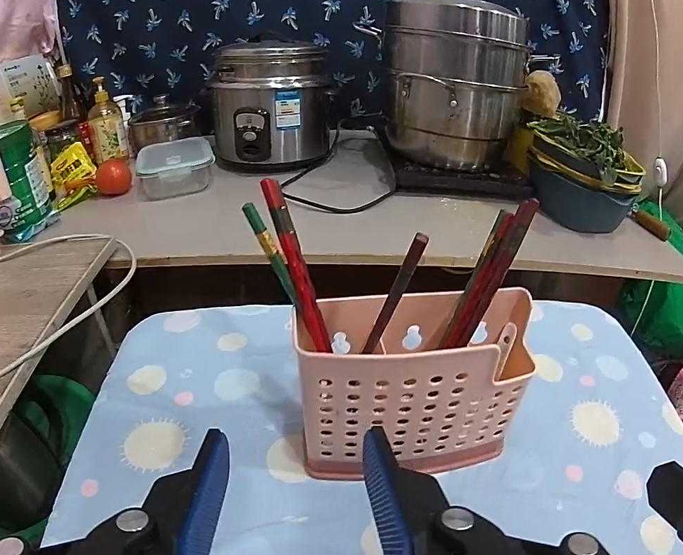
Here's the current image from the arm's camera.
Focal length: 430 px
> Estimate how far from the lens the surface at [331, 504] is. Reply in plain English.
Approximately 318 mm.
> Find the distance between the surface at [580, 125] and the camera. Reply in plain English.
I'd estimate 637 mm.
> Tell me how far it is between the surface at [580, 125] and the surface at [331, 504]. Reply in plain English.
Just about 703 mm.
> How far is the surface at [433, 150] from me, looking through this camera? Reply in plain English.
Depth: 753 mm.
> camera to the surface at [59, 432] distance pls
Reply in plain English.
It's 551 mm away.
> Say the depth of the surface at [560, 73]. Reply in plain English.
The depth is 902 mm.
